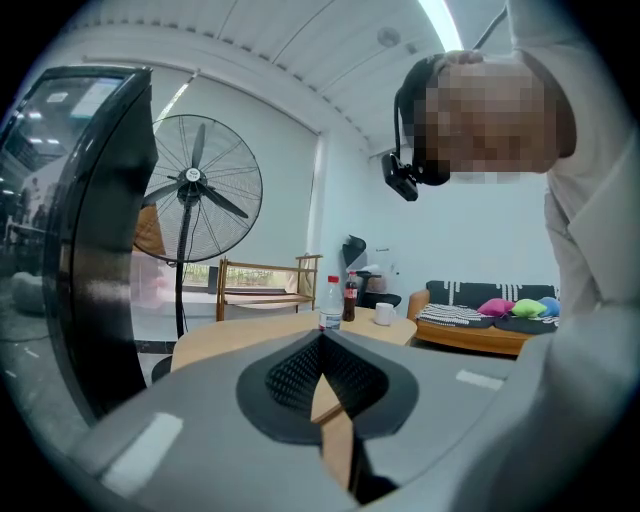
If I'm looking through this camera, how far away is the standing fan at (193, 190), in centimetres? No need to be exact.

54 centimetres

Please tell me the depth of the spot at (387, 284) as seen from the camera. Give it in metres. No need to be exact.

1.48 metres

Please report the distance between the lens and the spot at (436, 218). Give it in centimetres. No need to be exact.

164 centimetres

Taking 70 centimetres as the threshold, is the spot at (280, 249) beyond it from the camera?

yes

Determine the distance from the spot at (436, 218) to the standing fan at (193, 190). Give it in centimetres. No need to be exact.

235 centimetres

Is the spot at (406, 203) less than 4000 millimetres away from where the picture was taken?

yes

